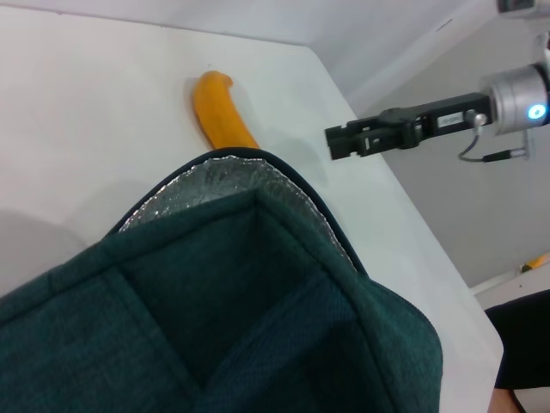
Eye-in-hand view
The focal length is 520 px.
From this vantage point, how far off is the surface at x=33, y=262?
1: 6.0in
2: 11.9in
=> 2
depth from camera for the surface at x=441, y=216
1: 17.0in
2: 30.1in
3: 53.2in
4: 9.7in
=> 3
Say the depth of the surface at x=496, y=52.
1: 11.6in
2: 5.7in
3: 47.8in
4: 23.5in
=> 3
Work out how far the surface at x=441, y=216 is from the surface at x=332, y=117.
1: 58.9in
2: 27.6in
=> 2
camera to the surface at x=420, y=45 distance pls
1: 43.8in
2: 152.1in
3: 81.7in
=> 1
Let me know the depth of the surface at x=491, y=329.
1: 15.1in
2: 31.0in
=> 2
